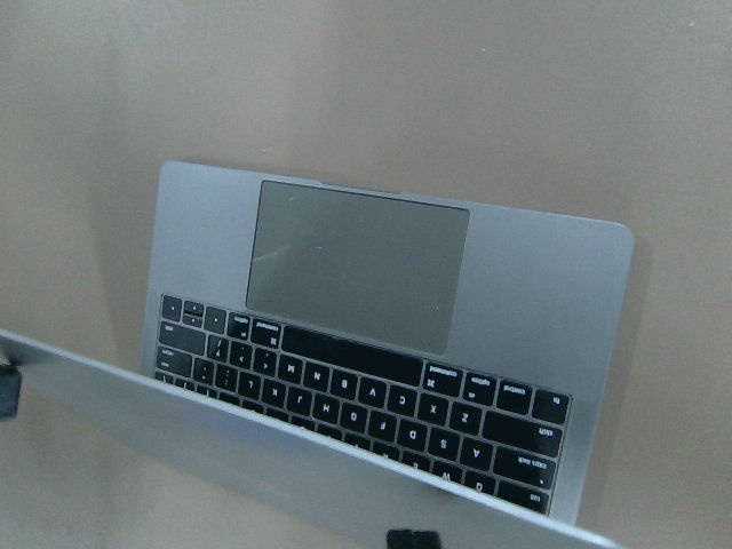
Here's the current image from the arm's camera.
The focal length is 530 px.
(1) Between pixel (691, 73) and pixel (193, 96), which is at greater depth?
Solution: I'd go with pixel (193, 96).
(2) For this image, determine the depth of pixel (90, 73). (in inches)
Solution: I'd estimate 15.8 inches.
(3) From this vantage point, how far off is pixel (238, 58), in inches?
Solution: Around 14.0 inches.
(4) Need depth of pixel (167, 334) from the camera. (in inches)
Solution: About 14.8 inches from the camera.
(5) Would you say pixel (248, 364) sits under 30 inches away from the camera? Reply YES or NO.
Solution: YES.
